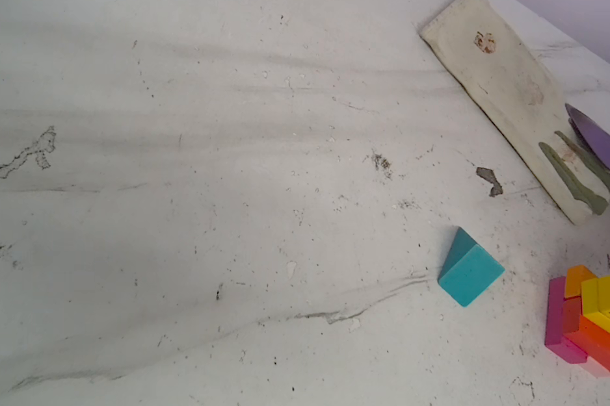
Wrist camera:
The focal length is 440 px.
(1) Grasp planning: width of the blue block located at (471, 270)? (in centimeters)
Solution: 4.0 centimeters
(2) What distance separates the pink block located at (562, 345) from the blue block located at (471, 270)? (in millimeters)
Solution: 100 millimeters
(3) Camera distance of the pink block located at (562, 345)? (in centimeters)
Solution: 34.7 centimeters
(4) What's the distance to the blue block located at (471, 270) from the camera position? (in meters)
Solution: 0.330 meters
